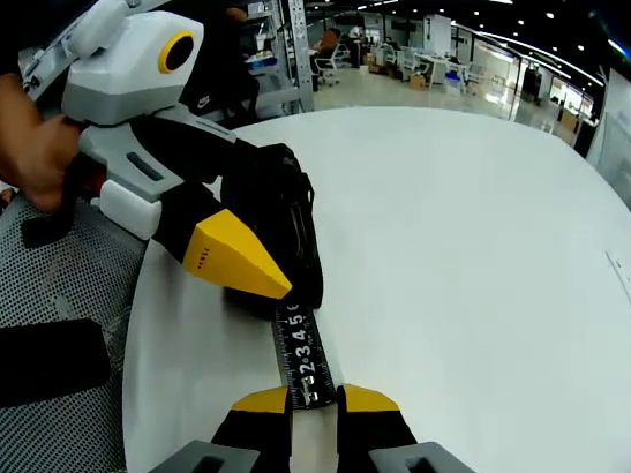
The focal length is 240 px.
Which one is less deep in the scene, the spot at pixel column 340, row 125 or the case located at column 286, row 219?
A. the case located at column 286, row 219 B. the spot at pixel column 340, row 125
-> A
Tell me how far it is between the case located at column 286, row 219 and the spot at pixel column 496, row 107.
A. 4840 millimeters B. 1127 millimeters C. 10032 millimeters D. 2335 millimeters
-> A
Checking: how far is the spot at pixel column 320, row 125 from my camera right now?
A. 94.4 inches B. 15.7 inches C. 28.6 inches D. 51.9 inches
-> B
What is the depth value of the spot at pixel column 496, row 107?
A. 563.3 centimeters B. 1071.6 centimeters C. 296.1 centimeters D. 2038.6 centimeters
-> C
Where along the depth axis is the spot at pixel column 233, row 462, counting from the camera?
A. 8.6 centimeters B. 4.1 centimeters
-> B
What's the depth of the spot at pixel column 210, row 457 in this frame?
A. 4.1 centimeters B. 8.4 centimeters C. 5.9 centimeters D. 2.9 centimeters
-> A
